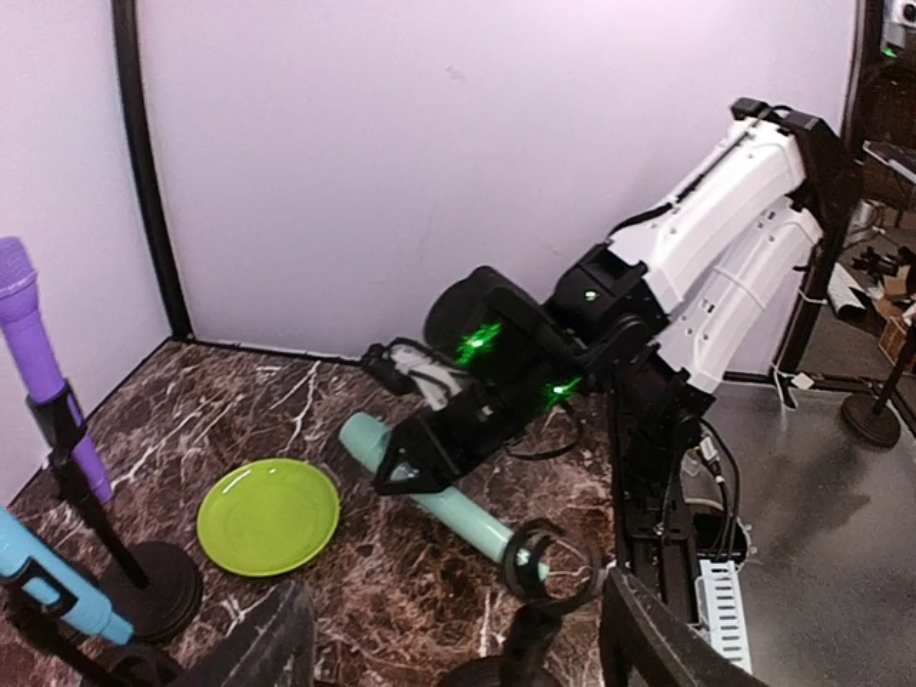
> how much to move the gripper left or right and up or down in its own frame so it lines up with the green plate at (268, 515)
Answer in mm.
Left by 186 mm, then down by 260 mm.
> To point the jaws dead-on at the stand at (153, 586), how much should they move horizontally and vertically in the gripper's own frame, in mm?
Left by 277 mm, then down by 267 mm.
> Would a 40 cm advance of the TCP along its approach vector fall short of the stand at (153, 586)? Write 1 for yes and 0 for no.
0
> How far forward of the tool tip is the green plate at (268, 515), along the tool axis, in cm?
28.8 cm.
